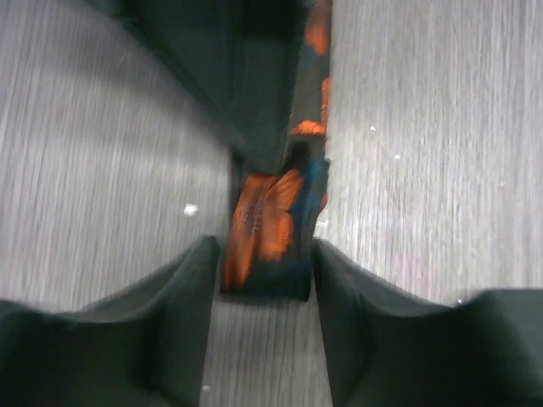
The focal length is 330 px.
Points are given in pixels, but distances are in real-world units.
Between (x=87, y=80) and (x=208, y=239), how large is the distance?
9.9 cm

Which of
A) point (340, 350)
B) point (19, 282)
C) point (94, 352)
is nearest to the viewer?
point (94, 352)

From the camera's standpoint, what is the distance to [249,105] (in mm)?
119

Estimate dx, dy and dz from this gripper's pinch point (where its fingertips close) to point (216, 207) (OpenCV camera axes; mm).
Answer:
(-22, -17, 6)

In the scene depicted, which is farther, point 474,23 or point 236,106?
point 474,23

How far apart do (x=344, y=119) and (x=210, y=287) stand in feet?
0.33

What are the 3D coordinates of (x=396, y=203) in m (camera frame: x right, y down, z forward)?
(0.060, -0.001, 0.160)

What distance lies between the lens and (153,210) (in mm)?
153

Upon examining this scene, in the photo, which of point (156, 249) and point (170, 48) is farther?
point (156, 249)

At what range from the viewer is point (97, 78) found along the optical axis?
0.16 metres

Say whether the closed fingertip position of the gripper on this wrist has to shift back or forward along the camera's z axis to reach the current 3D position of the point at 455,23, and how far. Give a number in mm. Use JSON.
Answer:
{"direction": "forward", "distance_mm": 23}

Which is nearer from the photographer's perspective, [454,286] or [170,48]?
[170,48]

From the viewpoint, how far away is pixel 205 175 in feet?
0.51

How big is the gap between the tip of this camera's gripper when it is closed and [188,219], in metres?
0.04

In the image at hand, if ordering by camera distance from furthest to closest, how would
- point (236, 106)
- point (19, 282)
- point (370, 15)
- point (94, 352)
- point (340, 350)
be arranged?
1. point (370, 15)
2. point (19, 282)
3. point (236, 106)
4. point (340, 350)
5. point (94, 352)

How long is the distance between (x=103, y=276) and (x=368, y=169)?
0.436ft

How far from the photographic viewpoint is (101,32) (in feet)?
0.53

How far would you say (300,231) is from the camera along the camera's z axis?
0.430 ft

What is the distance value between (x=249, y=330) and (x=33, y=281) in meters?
0.10

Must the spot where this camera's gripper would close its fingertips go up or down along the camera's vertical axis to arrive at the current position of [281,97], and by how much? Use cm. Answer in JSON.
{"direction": "up", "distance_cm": 5.5}

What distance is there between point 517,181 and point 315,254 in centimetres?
11.3

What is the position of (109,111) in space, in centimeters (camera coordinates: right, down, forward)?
(-7.7, -4.5, 15.8)

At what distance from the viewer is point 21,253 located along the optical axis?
14.8cm

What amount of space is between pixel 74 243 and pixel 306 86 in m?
0.13

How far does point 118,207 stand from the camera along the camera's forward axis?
0.15m

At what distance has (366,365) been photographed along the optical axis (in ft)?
0.23

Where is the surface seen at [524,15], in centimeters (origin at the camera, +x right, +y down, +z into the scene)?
(13.3, -10.0, 17.4)
